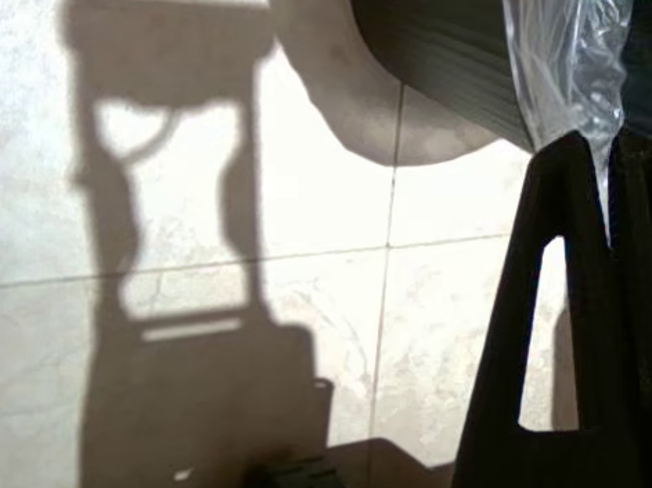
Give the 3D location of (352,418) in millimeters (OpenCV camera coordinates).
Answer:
(23, 155, 828)

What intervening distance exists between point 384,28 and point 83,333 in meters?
0.31

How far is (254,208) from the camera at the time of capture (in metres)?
0.72

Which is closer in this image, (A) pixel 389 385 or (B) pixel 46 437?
(B) pixel 46 437

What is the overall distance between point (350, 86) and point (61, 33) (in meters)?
0.21

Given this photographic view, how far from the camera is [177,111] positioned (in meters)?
0.68

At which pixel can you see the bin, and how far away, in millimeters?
(435, 0), 590 millimeters

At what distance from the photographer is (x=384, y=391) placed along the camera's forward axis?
2.724ft

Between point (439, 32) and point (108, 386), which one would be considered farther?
point (108, 386)

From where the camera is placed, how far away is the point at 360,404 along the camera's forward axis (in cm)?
82.5

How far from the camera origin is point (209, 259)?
0.72m

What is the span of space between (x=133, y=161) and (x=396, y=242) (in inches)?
9.00

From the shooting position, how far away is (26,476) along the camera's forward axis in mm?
725

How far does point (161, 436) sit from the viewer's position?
0.76 m

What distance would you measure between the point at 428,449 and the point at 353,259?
0.736ft

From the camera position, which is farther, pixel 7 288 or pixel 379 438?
pixel 379 438

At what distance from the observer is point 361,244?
773 millimetres

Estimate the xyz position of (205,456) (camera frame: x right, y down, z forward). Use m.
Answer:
(-0.097, 0.173, 0.780)
